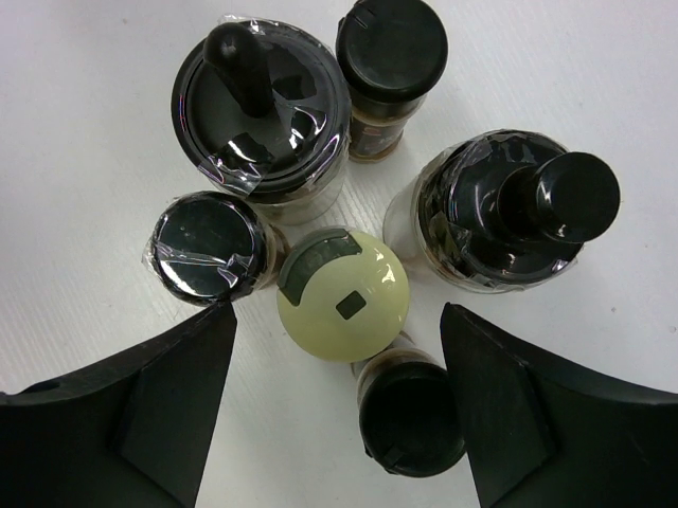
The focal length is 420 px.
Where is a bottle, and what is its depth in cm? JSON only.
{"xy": [500, 212], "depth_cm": 13.3}
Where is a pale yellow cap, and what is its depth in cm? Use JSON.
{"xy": [344, 286], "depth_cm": 14.3}
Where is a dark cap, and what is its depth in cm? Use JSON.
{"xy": [408, 412], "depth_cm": 14.1}
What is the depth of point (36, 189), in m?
0.25
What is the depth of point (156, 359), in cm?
9.2
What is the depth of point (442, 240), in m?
0.15
